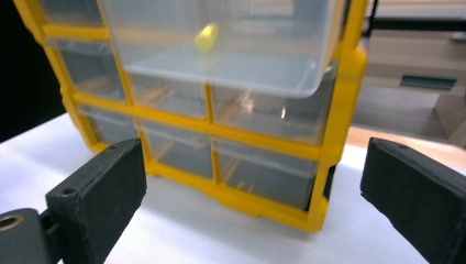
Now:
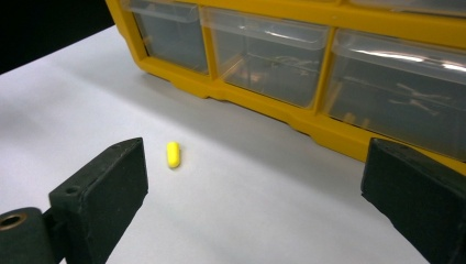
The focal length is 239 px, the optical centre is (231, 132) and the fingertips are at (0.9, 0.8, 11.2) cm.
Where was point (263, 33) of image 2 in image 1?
[172, 136]
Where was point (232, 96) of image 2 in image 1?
[162, 172]
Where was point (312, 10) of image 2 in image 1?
[196, 126]
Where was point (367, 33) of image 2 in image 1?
[228, 139]
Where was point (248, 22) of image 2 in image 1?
[164, 128]
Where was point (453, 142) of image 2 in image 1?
[300, 197]
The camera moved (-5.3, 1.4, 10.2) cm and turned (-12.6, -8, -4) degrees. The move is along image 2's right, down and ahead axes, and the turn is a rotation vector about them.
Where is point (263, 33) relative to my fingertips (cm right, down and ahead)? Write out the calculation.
Match in image 1: (172, 136)
Lens distortion: small
Corrected for the turn = (172, 136) rotated by (12.6, 8, 4) degrees = (207, 80)
Disparity in x = 207 − 263 = -56 px
Pixels from centre = 207 − 231 = -24 px
Depth = (focal length × move right − pixels from centre × move ahead) / disparity = (239 × (-5.3) − (-24) × 10.2) / (-56) = (-1266.7 − (-244.8)) / (-56) = -1021.9 / (-56) = 18.2 cm
Right of the camera = (x − centre x) × depth / focal length = (263 − 231) × 18.2 / 239 = 2.4 cm
Down from the camera = (y − centre y) × depth / focal length = (33 − 132) × 18.2 / 239 = -7.5 cm
From the fingertips = (right, down, depth) − fingertips = (2.4, -7.5, 18.2) − (0.9, 0.8, 11.2) = (1.5, -8.3, 7.0) cm
Between the fingers? no
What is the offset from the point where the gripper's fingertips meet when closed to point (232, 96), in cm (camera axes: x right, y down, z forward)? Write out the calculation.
Match in image 1: (162, 172)
Lens distortion: small
Corrected for the turn = (162, 172) rotated by (12.6, 8, 4) degrees = (197, 115)
Disparity in x = 197 − 232 = -35 px
Pixels from centre = 197 − 231 = -34 px
Depth = (focal length × move right − pixels from centre × move ahead) / disparity = (239 × (-5.3) − (-34) × 10.2) / (-35) = (-1266.7 − (-346.8)) / (-35) = -919.9 / (-35) = 26.3 cm
Right of the camera = (x − centre x) × depth / focal length = (232 − 231) × 26.3 / 239 = 0.1 cm
Down from the camera = (y − centre y) × depth / focal length = (96 − 132) × 26.3 / 239 = -4.0 cm
From the fingertips = (right, down, depth) − fingertips = (0.1, -4.0, 26.3) − (0.9, 0.8, 11.2) = (-0.8, -4.8, 15.1) cm
Between the fingers? no
